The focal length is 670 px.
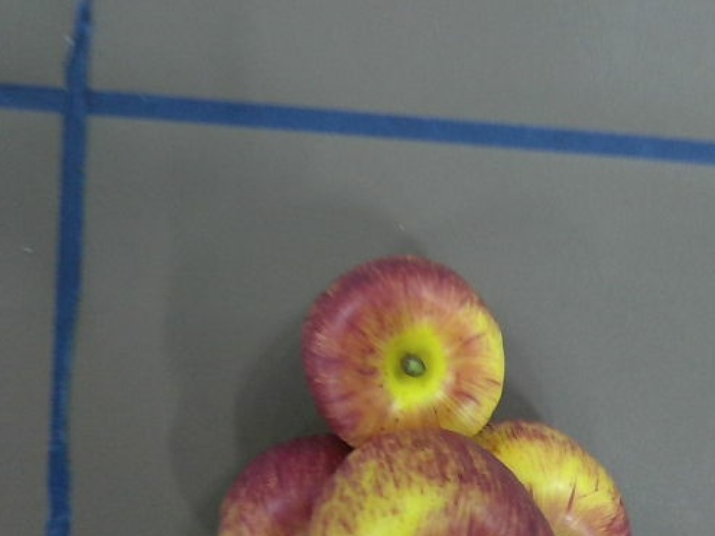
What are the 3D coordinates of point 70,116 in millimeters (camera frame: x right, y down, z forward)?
(-110, -58, 263)

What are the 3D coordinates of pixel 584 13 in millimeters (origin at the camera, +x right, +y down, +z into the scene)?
(93, -104, 269)

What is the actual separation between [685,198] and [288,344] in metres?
0.174

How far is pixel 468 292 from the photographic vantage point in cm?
22.3

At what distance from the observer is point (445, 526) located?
0.168 metres

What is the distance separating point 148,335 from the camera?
0.265m

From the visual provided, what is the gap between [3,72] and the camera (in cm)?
26.3

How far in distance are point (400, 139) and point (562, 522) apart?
0.152m

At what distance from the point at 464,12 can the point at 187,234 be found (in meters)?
0.142

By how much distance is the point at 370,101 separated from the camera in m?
0.267

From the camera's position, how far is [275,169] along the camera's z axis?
0.875ft

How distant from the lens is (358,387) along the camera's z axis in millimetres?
214

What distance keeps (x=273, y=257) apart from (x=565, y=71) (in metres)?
0.140

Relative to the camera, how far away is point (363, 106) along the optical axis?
10.53 inches

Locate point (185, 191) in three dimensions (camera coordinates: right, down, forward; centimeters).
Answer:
(-6.7, -3.0, 26.6)

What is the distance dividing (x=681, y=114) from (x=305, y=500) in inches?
8.34

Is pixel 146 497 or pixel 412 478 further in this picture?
pixel 146 497

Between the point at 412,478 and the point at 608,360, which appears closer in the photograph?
the point at 412,478

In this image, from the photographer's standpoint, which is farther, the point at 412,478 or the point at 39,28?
the point at 39,28

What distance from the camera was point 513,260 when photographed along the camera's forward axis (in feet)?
0.886

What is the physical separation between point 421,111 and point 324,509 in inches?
6.21
